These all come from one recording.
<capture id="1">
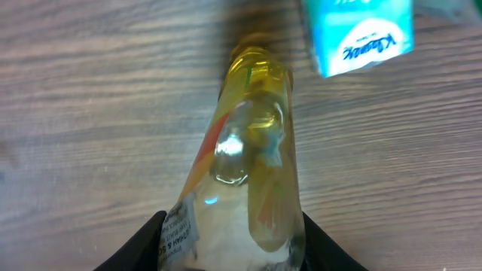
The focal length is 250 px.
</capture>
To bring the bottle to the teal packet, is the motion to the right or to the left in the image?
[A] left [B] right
[A]

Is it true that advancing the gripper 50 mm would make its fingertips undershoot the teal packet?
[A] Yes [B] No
[A]

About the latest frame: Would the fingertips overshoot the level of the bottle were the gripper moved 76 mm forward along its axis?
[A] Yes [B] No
[B]

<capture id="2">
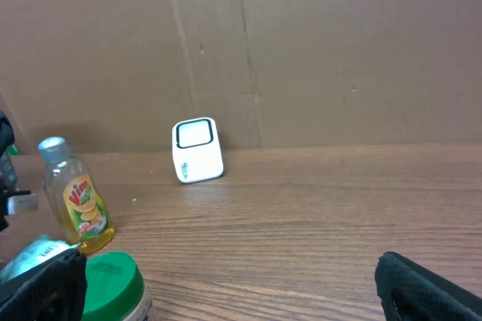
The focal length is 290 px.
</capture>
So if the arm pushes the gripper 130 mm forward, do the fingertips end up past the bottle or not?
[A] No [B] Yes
[A]

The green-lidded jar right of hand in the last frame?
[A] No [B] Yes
[A]

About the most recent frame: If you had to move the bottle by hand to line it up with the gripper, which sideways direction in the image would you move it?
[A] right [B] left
[A]

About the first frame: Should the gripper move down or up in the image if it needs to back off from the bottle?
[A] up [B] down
[B]

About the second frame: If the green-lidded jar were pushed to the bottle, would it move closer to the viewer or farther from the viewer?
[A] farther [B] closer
[A]

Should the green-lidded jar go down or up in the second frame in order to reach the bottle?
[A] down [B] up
[B]

